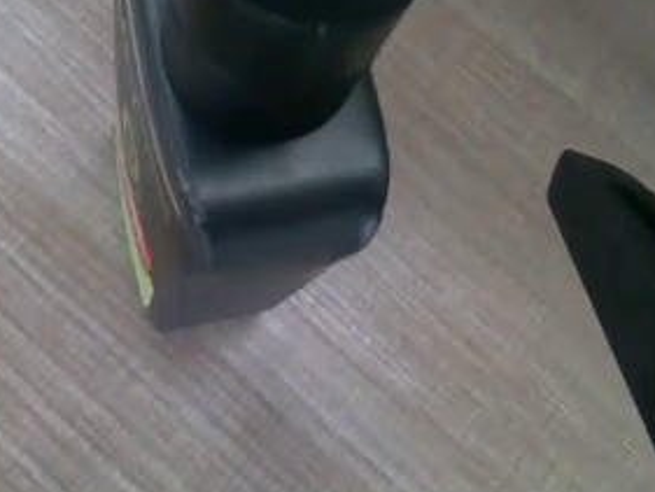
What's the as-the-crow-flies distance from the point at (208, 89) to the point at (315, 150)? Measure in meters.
0.019m
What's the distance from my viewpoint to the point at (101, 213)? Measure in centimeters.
21.0cm
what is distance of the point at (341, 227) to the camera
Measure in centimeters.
11.5cm
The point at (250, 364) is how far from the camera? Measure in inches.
8.4in
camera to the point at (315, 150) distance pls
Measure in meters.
0.111m
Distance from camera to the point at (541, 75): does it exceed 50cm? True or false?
false
